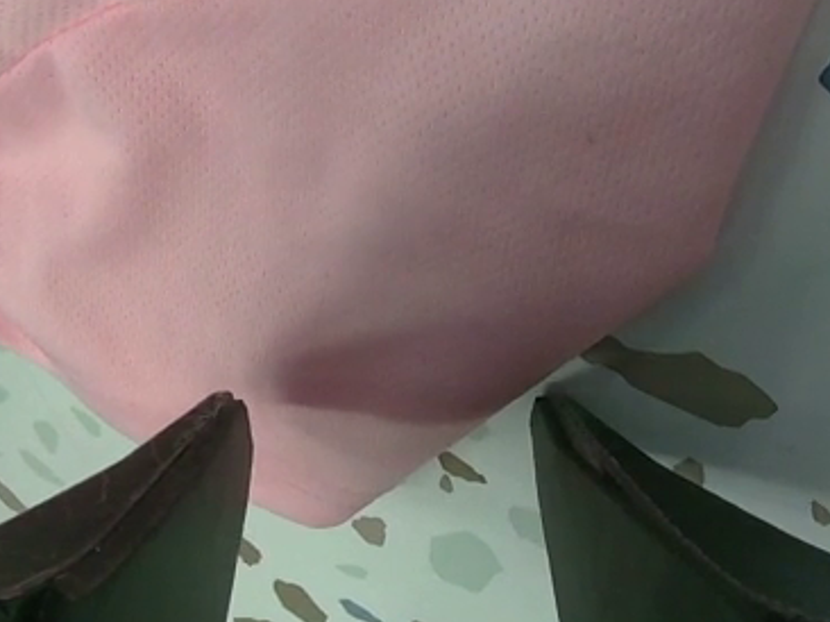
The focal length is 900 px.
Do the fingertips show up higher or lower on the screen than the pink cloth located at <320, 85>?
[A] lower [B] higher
A
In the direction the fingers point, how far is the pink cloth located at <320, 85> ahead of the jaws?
21 millimeters
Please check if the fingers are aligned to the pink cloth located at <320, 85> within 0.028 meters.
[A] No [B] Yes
A
